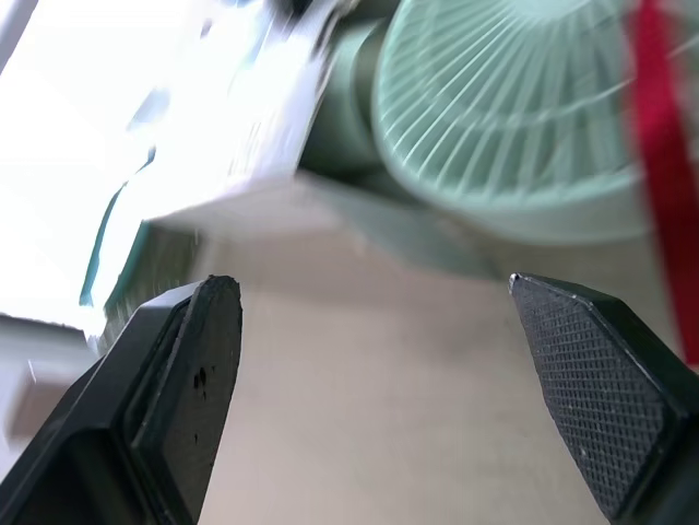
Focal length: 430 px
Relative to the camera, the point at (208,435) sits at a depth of 3in.
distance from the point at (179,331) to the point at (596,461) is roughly 3in
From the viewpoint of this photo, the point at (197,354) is 3in away.
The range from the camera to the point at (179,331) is 3in.
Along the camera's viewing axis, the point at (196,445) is 3in out.
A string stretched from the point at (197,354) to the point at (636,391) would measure 3in.
